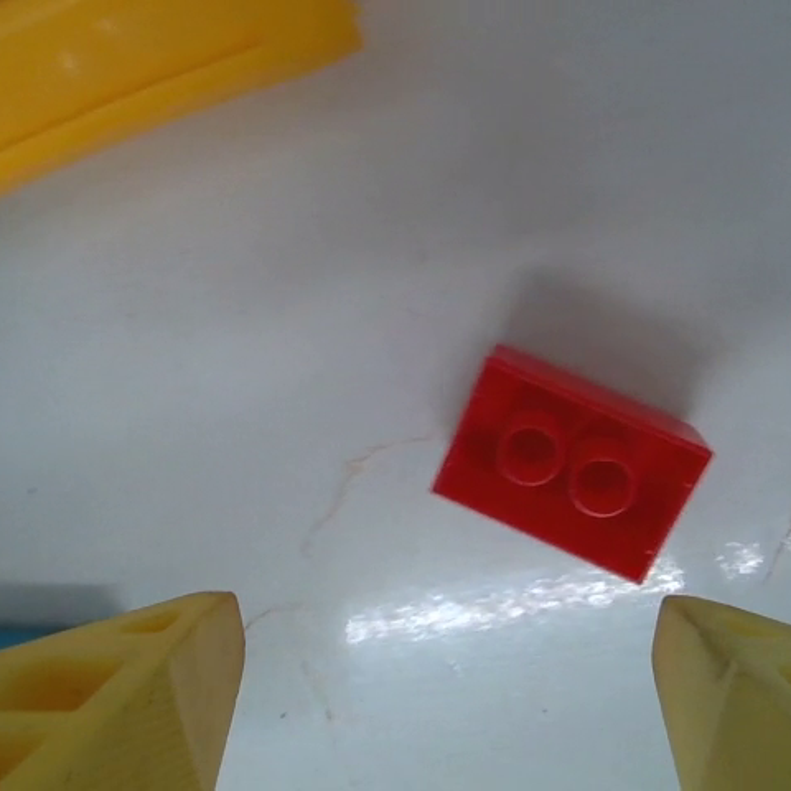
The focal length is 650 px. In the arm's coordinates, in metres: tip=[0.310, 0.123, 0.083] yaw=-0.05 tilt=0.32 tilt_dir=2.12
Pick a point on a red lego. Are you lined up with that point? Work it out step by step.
Red lego: at (572, 465)
Going straight down, the gripper lands at: (486, 514)
Gap right in the picture ≈ 0.017 m
Gap up in the picture ≈ 0.012 m
Picture right, in the arm's axes = (cos(yaw), sin(yaw)) = (cos(-0.05), sin(-0.05)) = (0.999, -0.050)
Picture up, in the arm's axes = (-sin(yaw), cos(yaw)) = (0.050, 0.999)
Move = gap right * picture right + gap up * picture up = 0.017 * (0.999, -0.050) + 0.012 * (0.050, 0.999) = (0.018, 0.011) m
Goal = tip + move = (0.310, 0.123) + (0.018, 0.011) = (0.328, 0.134) m
Length of the move = sqrt(0.018^2 + 0.011^2) = 0.021 m
Lined up (within 0.02 m)? 0.021 >= 0.02, so no
